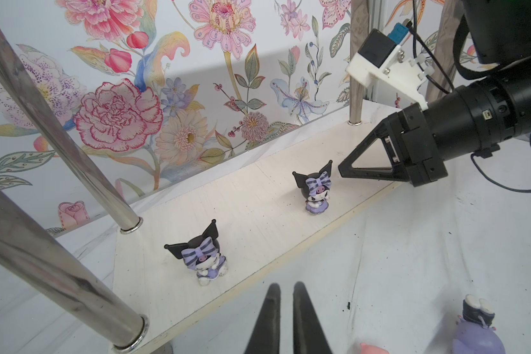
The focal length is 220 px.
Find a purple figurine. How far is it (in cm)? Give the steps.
Location: (479, 350)
Endpoints: (452, 350), (494, 332)
Size in pixels = √((494 - 452)² + (350 - 332)²) = 46 px
True size ≈ 4.3 cm
Distance from the camera = focal length × true size / size in pixels = 220 × 4.3 / 46 = 20.6 cm
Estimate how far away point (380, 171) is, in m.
0.241
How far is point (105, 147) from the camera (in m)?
0.455
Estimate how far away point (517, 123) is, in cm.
17.3
